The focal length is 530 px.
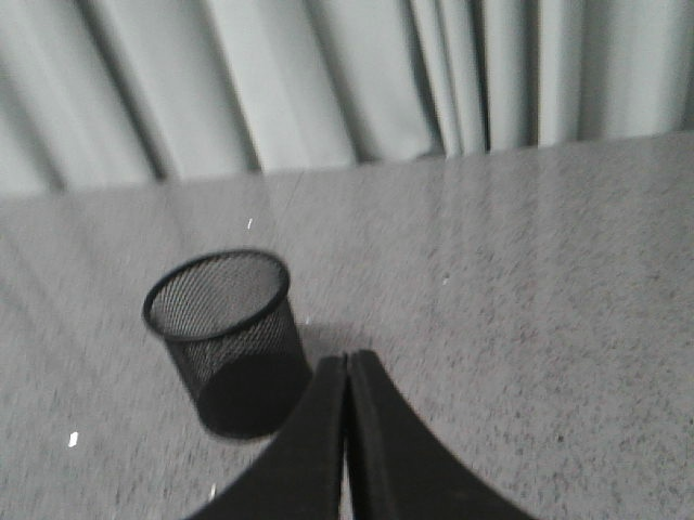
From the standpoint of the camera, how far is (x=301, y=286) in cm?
47.6

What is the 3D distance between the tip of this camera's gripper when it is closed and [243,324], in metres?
0.186

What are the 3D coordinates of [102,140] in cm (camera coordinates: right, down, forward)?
(-32.6, -14.2, 70.1)

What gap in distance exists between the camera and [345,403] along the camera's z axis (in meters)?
0.091

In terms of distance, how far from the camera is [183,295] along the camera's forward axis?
1.145ft

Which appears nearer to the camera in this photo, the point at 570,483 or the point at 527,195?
the point at 570,483

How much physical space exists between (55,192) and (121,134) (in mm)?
157

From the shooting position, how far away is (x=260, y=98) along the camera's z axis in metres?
0.655

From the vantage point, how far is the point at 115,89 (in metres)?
0.687

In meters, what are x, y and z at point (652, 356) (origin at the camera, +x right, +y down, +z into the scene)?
(0.194, 0.070, 0.345)

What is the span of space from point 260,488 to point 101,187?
780 mm

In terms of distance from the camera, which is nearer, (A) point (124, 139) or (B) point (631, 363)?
(B) point (631, 363)

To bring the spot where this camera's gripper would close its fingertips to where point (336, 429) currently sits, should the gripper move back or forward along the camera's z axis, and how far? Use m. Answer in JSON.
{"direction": "back", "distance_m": 0.035}

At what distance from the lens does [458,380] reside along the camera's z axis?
354mm

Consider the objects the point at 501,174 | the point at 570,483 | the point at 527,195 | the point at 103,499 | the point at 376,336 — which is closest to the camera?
the point at 570,483

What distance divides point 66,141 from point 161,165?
0.129 metres

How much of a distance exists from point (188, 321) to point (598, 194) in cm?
40.3

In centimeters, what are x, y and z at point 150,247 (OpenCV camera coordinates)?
(-22.0, -0.1, 58.4)

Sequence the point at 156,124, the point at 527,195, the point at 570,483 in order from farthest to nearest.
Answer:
the point at 156,124, the point at 527,195, the point at 570,483

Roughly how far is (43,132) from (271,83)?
0.346 meters

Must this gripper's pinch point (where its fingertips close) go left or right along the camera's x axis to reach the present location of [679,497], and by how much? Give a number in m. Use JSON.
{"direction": "right", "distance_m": 0.164}

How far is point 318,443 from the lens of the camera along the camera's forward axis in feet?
0.255

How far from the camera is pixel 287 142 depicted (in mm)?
682

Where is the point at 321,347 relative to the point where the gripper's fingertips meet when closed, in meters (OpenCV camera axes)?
(-0.023, 0.043, 0.287)

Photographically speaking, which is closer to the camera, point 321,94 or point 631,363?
point 631,363

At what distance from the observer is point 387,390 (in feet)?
0.307

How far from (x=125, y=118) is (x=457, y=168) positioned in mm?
435
